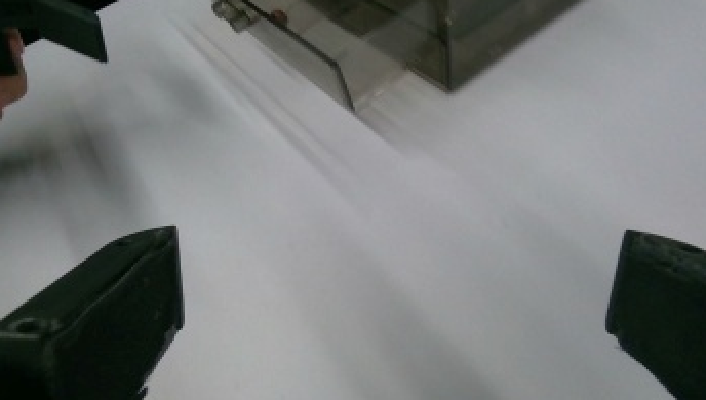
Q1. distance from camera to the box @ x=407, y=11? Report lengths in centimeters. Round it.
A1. 22

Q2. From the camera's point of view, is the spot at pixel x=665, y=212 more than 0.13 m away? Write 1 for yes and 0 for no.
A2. 1

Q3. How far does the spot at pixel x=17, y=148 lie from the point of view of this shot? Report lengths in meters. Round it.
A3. 0.33

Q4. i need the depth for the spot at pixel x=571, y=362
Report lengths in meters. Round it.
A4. 0.17

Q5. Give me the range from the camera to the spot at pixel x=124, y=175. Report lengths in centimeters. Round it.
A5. 29

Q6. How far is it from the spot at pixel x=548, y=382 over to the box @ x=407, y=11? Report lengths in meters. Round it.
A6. 0.18

